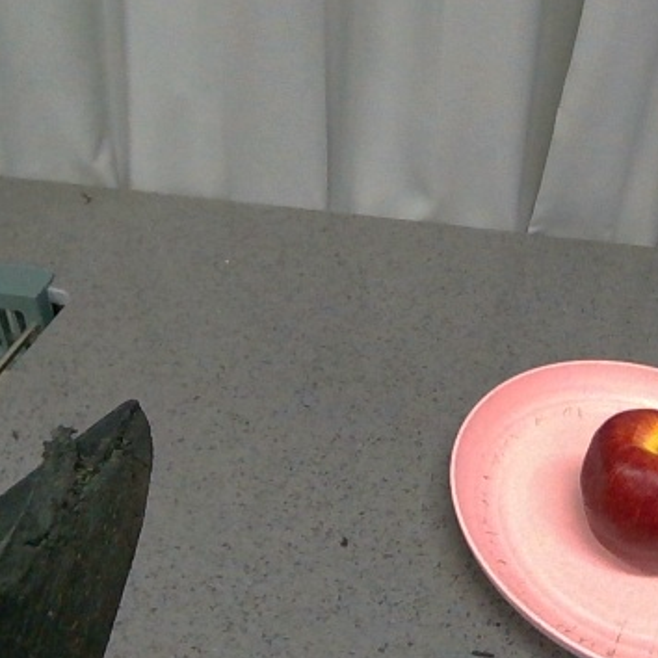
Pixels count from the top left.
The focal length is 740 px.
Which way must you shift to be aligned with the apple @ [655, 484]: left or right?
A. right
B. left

A

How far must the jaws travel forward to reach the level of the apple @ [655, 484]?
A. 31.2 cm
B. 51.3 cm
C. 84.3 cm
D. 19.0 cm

D

